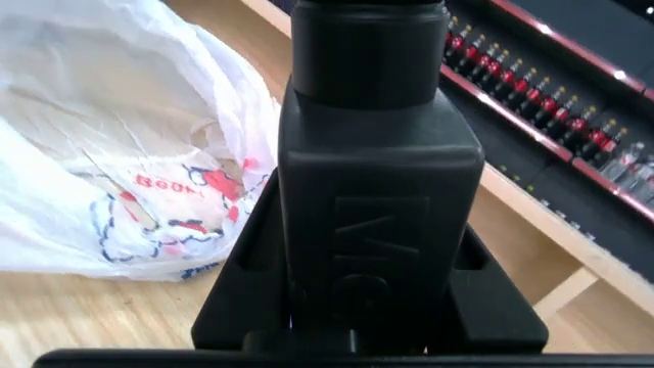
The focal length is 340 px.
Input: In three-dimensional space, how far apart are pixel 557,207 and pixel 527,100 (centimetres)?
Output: My estimate is 55.8 cm.
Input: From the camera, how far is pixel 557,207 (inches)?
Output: Somewhere near 65.5 in.
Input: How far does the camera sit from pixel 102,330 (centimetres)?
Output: Depth: 18.6 cm.
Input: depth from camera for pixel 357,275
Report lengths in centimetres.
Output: Close to 6.6 cm.
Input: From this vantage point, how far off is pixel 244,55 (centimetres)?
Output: 58.5 cm.
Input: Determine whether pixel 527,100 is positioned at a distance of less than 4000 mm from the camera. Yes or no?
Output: yes
